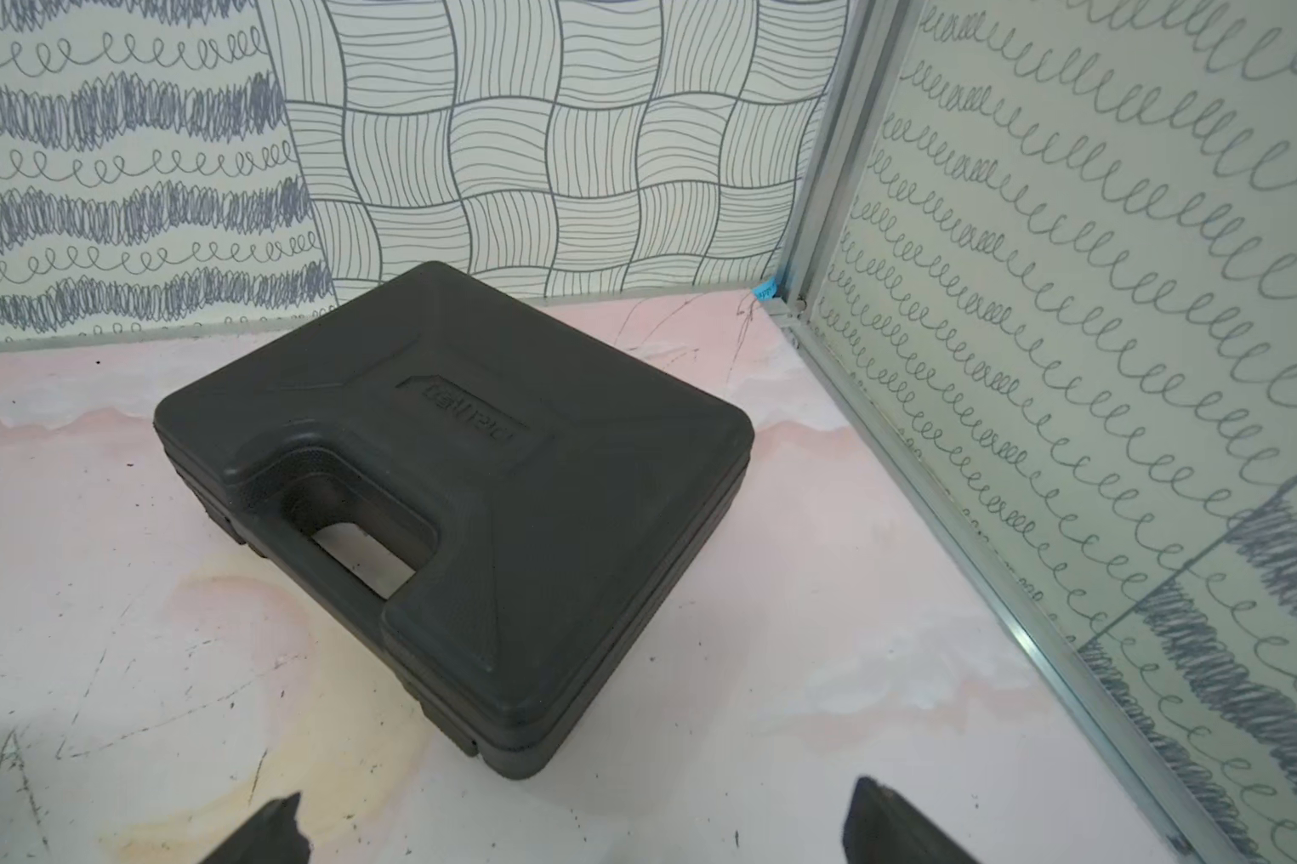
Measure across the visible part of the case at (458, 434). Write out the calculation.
True size: about 18.2 cm
Edge pixels: (332, 613), (544, 314)
Apparent size = sqrt((544 - 332)^2 + (613 - 314)^2) = 367 px
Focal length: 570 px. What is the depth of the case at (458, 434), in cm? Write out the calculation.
Depth = focal length * true size / apparent size = 570 * 18.2 / 367 = 28.3 cm
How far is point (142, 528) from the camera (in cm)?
29.7
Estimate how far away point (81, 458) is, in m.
0.324
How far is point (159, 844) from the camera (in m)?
0.208
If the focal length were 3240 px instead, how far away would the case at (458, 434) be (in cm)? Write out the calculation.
Depth = focal length * true size / apparent size = 3240 * 18.2 / 367 = 160.7 cm
